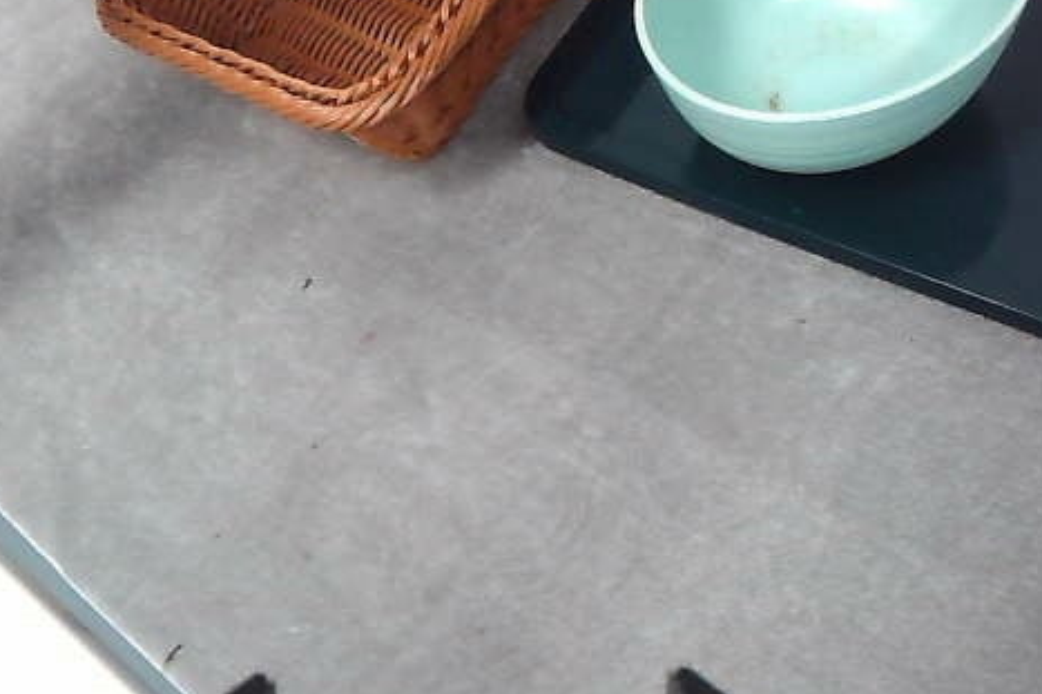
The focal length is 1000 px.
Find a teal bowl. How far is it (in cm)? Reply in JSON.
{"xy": [813, 52], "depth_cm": 36.9}
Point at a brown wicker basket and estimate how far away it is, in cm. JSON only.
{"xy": [371, 36], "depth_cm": 45.4}
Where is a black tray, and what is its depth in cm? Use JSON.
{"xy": [1020, 215], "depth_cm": 32.0}
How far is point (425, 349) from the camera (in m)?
0.38
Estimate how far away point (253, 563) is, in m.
0.37
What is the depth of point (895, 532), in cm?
29.7
